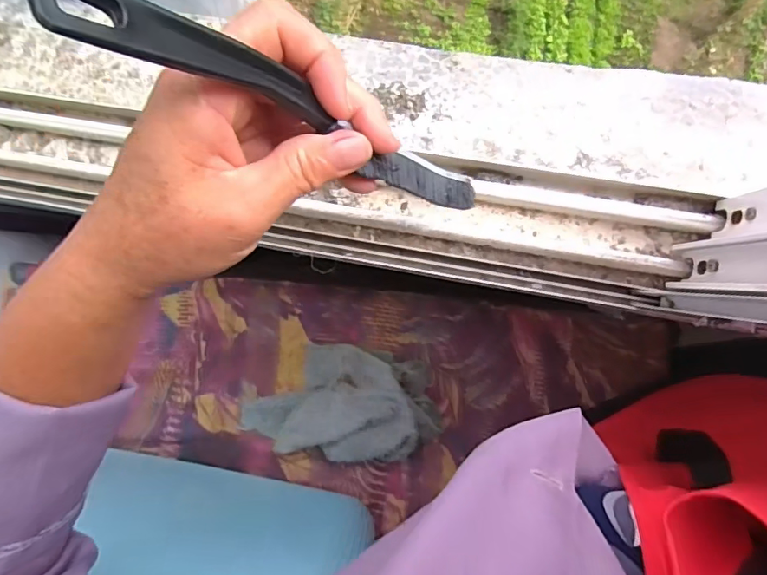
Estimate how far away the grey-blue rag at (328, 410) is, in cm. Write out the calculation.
Edge pixels: (243, 403), (435, 433)
Actual size ≈ 23.1 cm
Size in pixels = √((435 − 243)² + (433 − 403)²) = 194 px
Focal length ≈ 490 px
Distance = focal length × actual size / size in pixels = 490 × 23.1 / 194 = 58.3 cm
